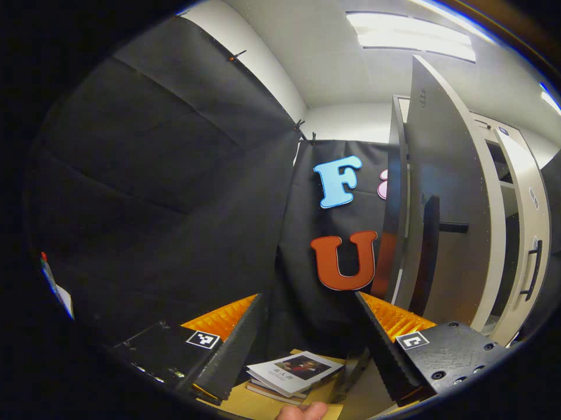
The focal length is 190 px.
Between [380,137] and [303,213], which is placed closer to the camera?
[303,213]

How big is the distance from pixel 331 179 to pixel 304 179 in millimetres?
145

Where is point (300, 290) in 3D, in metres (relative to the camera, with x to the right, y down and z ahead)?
(0.083, 0.434, 0.804)

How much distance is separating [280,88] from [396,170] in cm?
162.6

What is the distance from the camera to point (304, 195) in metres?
0.955

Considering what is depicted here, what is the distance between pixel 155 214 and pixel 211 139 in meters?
0.336

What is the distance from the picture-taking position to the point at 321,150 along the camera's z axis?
1073 mm

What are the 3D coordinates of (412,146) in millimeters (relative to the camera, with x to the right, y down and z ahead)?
(272, -158, 299)

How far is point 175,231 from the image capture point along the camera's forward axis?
19.31 inches

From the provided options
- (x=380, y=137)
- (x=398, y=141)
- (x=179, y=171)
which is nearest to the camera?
(x=398, y=141)

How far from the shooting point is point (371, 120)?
1.479 m

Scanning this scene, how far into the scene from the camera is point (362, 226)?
2.642ft

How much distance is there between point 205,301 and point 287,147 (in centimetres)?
90.2

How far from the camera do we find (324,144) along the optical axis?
108.8 cm

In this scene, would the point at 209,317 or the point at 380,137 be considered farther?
the point at 380,137

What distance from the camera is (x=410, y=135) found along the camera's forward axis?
31.5 centimetres

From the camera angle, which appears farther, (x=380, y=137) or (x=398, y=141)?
(x=380, y=137)

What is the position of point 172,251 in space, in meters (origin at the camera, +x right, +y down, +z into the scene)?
(-0.323, 0.134, 0.474)

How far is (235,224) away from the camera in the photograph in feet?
2.158

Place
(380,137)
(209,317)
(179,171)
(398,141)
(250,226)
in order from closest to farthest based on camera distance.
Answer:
(209,317), (398,141), (179,171), (250,226), (380,137)

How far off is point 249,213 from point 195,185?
0.250 metres

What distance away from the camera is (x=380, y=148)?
0.920 metres

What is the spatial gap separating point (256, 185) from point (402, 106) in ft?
2.070
